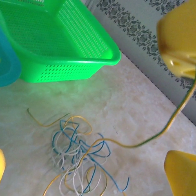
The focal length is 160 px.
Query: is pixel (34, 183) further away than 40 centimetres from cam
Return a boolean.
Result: false
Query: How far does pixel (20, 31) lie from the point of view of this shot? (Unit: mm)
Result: 394 millimetres
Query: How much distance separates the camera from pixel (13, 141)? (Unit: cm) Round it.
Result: 24 centimetres
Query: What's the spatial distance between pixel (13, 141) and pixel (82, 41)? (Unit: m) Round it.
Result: 0.33 metres
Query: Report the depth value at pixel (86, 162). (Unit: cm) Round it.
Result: 28 centimetres
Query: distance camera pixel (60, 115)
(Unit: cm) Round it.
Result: 31 centimetres
